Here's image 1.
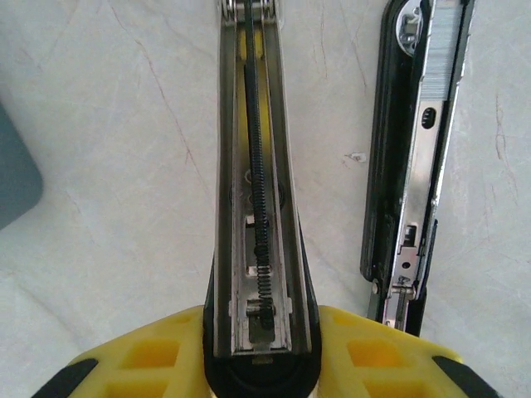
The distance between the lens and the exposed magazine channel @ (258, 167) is nine centimetres.
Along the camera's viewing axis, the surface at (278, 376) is seven centimetres out.
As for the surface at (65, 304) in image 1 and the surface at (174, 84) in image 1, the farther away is the surface at (65, 304) in image 1.
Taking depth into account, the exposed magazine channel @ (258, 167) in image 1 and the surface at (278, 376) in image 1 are five centimetres apart.
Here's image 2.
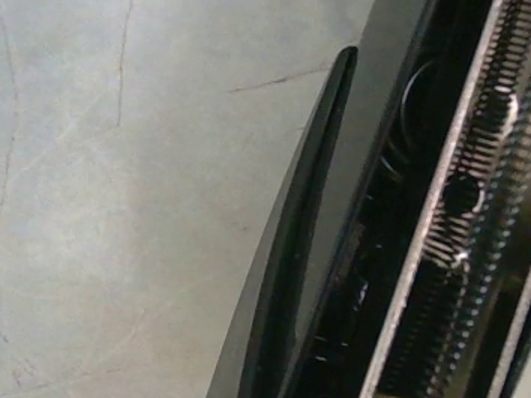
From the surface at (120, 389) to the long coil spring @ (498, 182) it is eight centimetres.
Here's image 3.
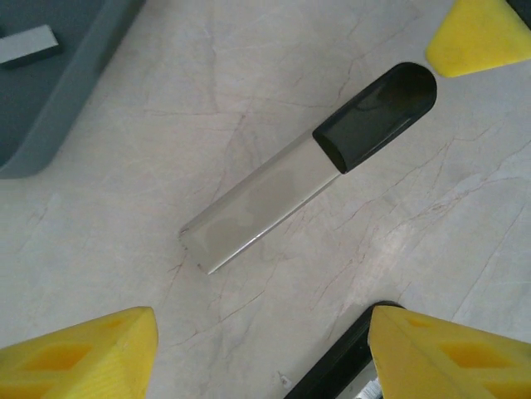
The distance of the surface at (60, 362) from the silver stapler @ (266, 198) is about ten centimetres.
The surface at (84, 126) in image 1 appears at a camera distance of eighteen centimetres.
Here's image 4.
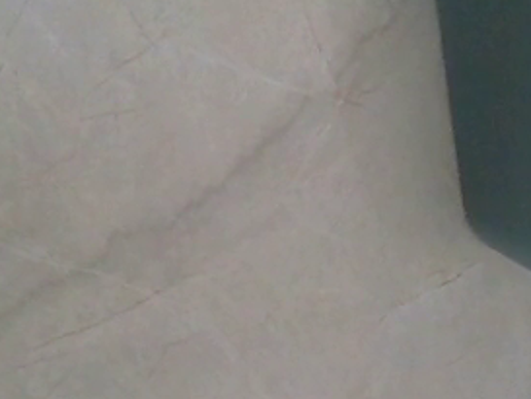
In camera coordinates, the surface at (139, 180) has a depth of eighteen centimetres.
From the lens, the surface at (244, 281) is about twenty centimetres away.
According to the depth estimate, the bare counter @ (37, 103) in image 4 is sixteen centimetres from the camera.
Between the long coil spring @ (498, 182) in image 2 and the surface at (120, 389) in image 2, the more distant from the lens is the surface at (120, 389) in image 2.
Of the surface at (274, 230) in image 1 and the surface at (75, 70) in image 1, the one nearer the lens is the surface at (274, 230) in image 1.
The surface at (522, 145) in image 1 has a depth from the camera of sixteen centimetres.
